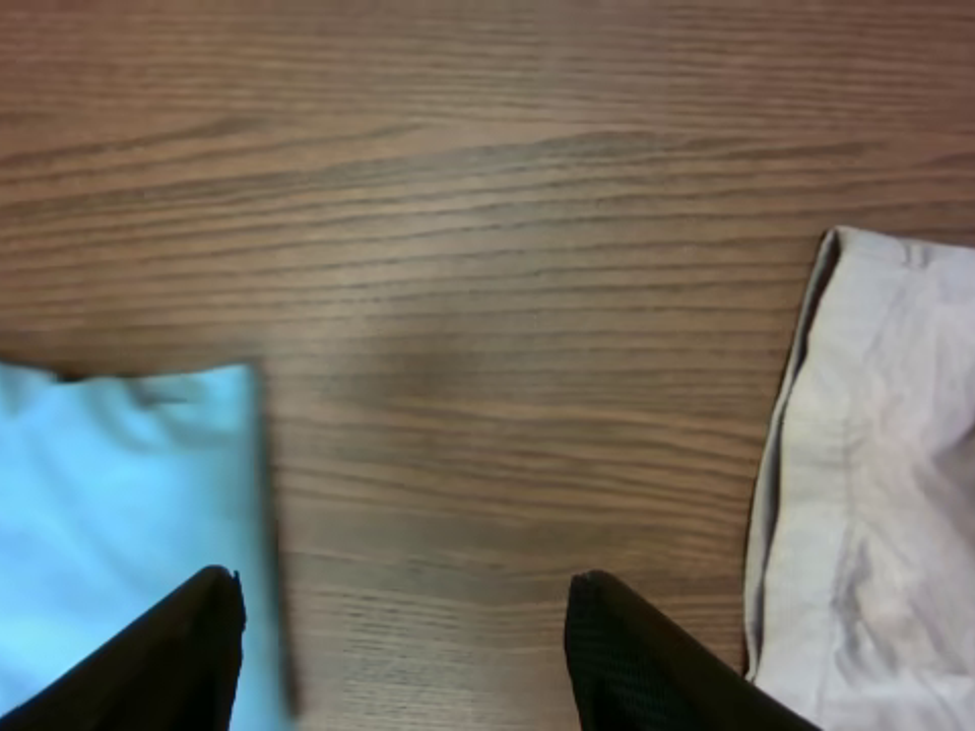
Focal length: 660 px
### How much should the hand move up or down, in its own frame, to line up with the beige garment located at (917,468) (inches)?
The gripper's vertical error to the beige garment located at (917,468), expressed in its own frame, is 3.3 inches down.

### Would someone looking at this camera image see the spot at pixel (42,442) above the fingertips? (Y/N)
Y.

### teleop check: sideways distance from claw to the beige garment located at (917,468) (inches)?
For the beige garment located at (917,468): 8.6 inches to the right.

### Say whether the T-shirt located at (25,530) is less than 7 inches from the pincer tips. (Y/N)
N

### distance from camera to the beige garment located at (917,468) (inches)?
Depth: 10.9 inches.

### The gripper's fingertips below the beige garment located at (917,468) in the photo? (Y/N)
Y.

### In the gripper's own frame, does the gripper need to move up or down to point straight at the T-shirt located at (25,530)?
In the gripper frame, the vertical direction toward the T-shirt located at (25,530) is down.

